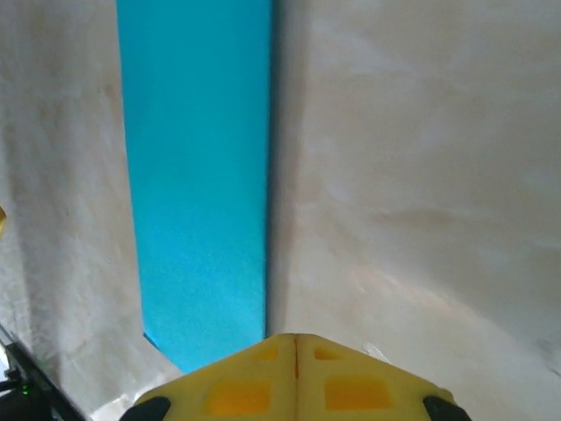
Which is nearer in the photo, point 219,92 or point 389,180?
point 389,180

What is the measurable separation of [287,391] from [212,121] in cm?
10.6

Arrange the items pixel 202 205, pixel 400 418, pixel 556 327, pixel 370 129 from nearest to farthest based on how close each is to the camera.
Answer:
pixel 400 418 → pixel 556 327 → pixel 370 129 → pixel 202 205

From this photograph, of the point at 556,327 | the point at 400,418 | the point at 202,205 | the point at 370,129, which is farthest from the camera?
the point at 202,205

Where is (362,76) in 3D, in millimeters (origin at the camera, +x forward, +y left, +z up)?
(106, -22, 36)

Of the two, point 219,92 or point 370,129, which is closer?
point 370,129

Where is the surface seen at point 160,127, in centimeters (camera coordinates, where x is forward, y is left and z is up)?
(17.1, 5.2, 3.6)

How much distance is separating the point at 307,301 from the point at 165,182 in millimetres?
85

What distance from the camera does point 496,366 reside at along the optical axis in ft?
0.325

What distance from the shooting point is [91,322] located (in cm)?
28.9

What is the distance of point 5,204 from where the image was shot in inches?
14.75

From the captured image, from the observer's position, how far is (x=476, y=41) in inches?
3.37

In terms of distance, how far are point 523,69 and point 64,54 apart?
23.1 centimetres

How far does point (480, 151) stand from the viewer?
0.090 meters

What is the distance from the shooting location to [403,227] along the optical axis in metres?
0.108

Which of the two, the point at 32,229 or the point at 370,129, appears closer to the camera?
the point at 370,129

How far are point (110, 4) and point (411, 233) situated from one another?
16.8 cm

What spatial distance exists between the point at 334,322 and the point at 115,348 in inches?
7.68

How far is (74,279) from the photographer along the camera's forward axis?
0.962 ft

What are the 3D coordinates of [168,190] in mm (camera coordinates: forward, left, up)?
(179, 50, 9)

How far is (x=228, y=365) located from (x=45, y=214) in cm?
28.3

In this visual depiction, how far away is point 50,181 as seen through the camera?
28.2 cm

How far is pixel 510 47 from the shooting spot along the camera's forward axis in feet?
0.267
